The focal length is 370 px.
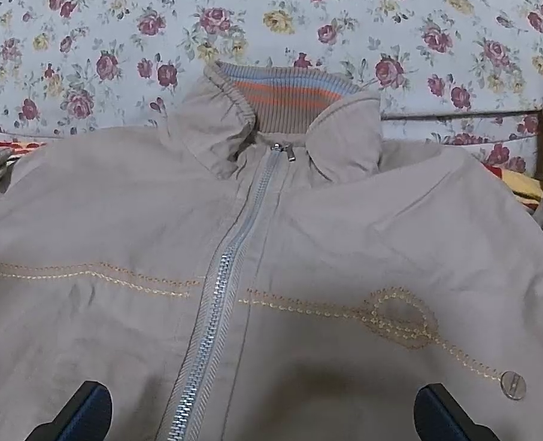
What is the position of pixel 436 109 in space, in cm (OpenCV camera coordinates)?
(14.2, -10.1, 28.8)

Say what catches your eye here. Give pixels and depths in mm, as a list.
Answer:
- collar (284, 99): 285 mm
- small round button (512, 385): 128 mm

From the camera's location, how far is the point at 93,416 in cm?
8.3

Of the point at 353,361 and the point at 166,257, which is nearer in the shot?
the point at 353,361

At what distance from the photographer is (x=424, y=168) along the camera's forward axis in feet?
0.73

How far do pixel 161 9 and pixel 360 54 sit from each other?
0.19 m

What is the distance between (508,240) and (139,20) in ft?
1.16

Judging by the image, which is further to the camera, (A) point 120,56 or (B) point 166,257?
(A) point 120,56

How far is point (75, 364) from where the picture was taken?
0.427 ft

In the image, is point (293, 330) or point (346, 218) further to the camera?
point (346, 218)

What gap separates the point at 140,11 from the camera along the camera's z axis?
30.1cm

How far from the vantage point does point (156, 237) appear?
0.646 feet

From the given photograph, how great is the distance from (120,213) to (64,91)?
20.6 cm

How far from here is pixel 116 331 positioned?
147mm

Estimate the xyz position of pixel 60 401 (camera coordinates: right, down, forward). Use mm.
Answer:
(-83, 68, 113)

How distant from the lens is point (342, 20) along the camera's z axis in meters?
0.28

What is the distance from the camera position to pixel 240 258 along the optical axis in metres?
0.18

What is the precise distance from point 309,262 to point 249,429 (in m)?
0.09
